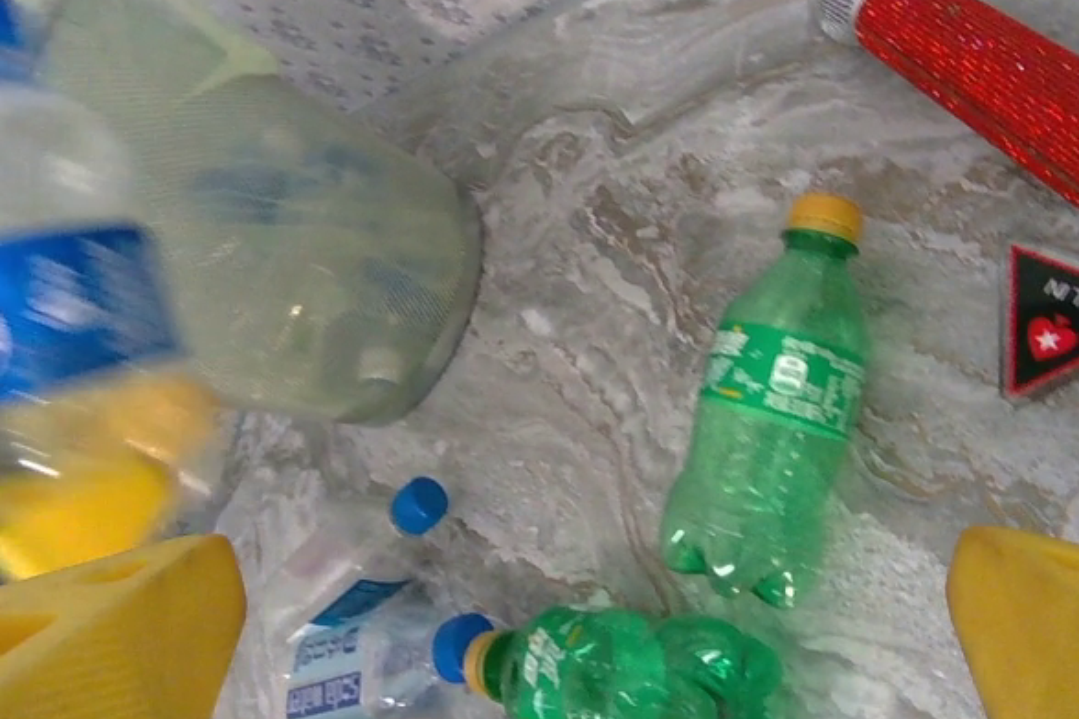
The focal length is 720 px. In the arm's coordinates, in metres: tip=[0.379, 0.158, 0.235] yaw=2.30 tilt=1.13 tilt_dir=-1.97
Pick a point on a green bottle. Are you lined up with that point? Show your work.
Green bottle: pixel (767, 406)
Spot straight below the gripper: (1048, 636)
Error right in the image ≈ -0.052 m
Error up in the image ≈ 0.076 m
Image right, in the arm's axes = (cos(yaw), sin(yaw)) = (cos(2.30), sin(2.30)) = (-0.666, 0.746)
Image up, in the arm's axes = (-sin(yaw), cos(yaw)) = (-0.746, -0.666)
Move = error right · image right + error up · image up = -0.052 · (-0.666, 0.746) + 0.076 · (-0.746, -0.666) = (-0.022, -0.089) m
Goal = tip + move = (0.379, 0.158) + (-0.022, -0.089) = (0.357, 0.069) m
Distance to move = √((-0.022)² + (-0.089)²) = 0.092 m
Lined up (within 0.02 m)? 0.092 ≥ 0.02, so no
